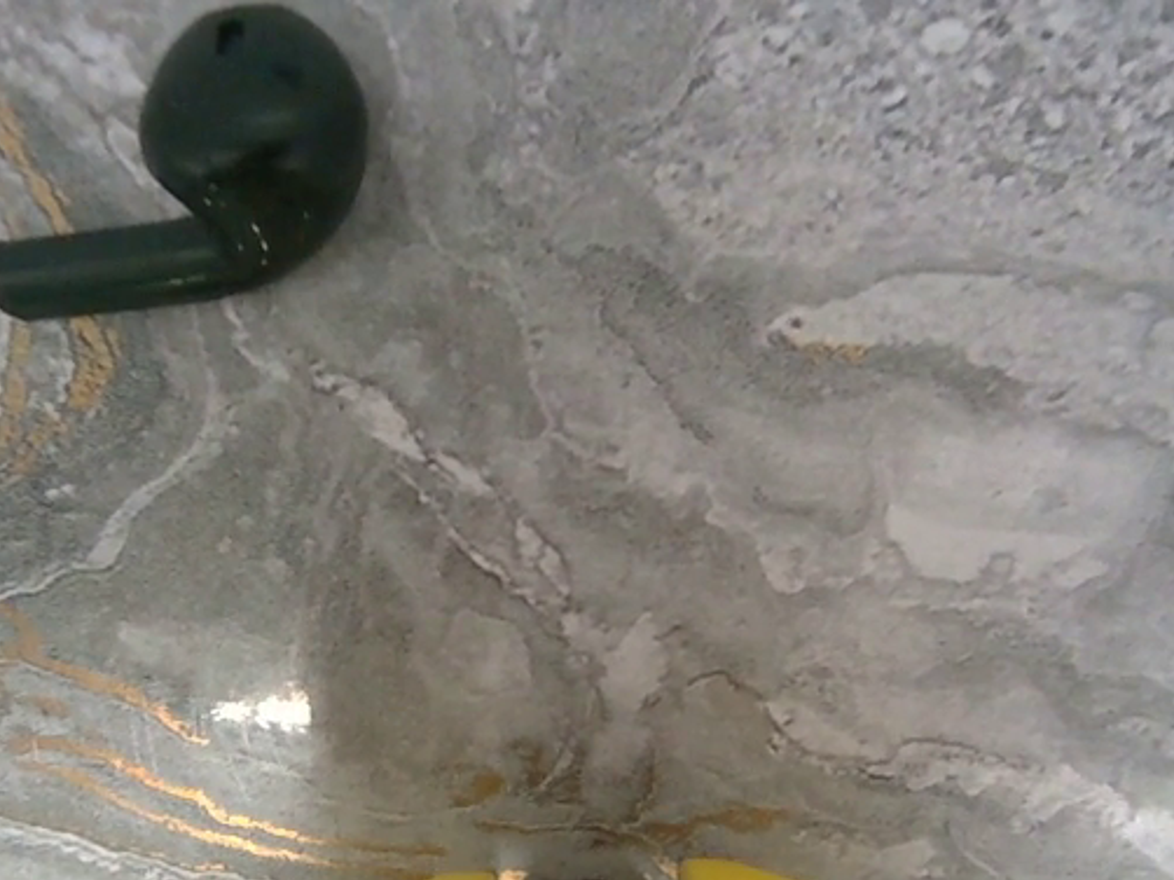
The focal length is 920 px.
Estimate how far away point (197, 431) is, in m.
0.078
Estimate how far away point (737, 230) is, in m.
0.073
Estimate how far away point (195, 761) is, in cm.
8.9
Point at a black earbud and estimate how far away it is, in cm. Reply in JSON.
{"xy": [256, 111], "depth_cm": 6.3}
